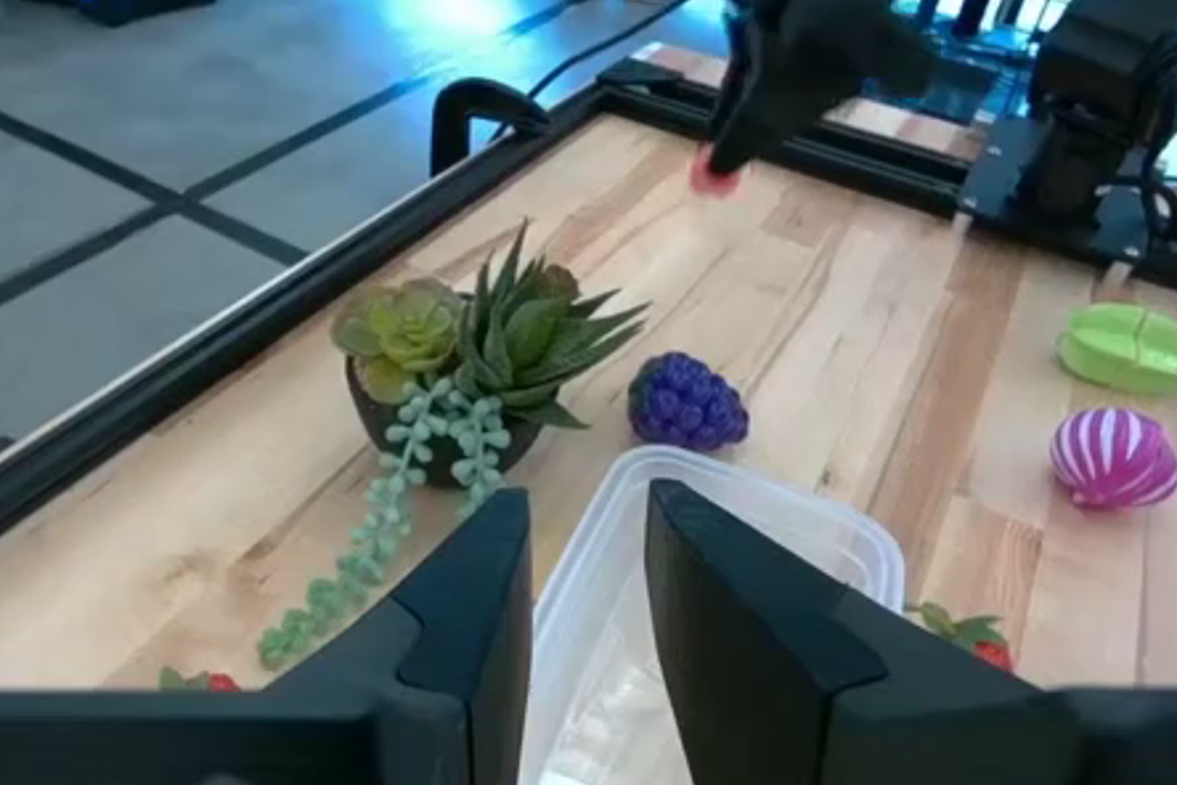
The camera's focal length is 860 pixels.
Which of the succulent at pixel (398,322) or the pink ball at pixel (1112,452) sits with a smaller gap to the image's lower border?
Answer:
the pink ball
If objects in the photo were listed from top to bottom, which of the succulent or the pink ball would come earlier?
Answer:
the succulent
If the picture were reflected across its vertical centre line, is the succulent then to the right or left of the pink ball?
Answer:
right
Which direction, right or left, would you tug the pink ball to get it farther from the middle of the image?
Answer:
right
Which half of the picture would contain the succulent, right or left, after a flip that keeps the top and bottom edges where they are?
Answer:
right
